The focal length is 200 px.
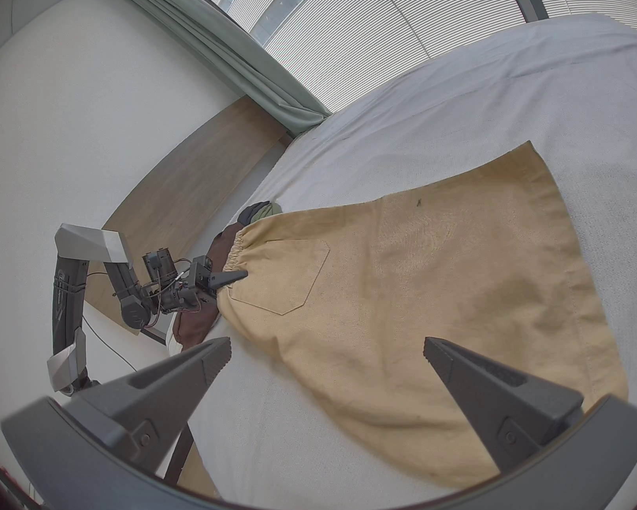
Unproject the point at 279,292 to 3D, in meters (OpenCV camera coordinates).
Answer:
(-0.053, 0.051, 0.278)

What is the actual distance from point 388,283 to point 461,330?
0.084m

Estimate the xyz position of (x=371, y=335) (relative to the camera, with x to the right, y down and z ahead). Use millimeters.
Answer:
(48, 76, 181)

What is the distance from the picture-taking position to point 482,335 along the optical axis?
114 mm

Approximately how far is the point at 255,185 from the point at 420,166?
1.034m

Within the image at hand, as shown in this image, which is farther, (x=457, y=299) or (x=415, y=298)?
(x=415, y=298)

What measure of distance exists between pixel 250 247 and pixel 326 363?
0.853ft

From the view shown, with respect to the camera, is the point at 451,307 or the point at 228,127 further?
the point at 228,127

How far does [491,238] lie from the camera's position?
0.143 metres

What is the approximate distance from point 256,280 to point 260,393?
0.167 metres

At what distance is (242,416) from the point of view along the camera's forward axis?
22.4cm

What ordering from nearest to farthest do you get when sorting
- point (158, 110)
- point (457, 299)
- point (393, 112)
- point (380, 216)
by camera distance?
point (457, 299) < point (380, 216) < point (393, 112) < point (158, 110)

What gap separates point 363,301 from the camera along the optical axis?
0.685 feet

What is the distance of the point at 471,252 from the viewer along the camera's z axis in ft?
0.496

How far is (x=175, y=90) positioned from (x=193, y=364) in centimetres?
148.3

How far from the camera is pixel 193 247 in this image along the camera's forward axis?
906 millimetres

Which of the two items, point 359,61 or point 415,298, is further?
point 359,61

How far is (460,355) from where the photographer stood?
0.218ft

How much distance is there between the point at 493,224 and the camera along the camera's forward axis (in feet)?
0.480

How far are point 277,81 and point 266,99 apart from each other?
0.410ft

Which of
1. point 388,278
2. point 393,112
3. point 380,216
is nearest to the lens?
point 388,278

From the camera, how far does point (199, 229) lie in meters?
0.914

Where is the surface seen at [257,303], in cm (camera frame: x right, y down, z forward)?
(-8.5, 6.8, 28.0)
